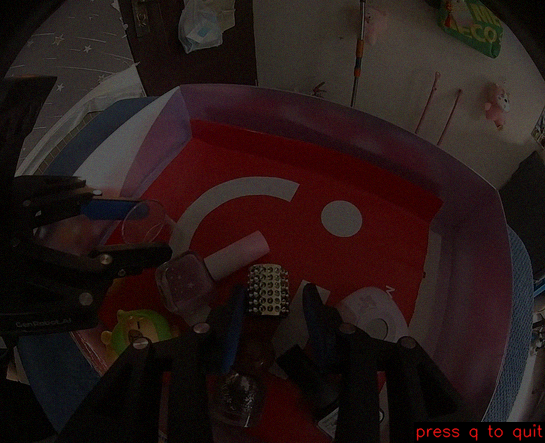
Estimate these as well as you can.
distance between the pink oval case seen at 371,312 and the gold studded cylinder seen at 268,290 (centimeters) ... 5.9
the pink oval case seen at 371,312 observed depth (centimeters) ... 9.9
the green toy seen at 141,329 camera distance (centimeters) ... 9.2
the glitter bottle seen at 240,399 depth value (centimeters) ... 8.2
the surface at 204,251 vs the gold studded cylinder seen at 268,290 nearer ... gold studded cylinder seen at 268,290
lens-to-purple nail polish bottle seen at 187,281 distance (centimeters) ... 11.8
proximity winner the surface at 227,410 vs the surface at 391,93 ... surface at 227,410
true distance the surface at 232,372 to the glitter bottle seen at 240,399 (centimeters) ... 1.6
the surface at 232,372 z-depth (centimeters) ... 9.2
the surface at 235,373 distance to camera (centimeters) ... 9.1
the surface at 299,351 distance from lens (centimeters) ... 10.3
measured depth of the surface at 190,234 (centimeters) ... 15.6
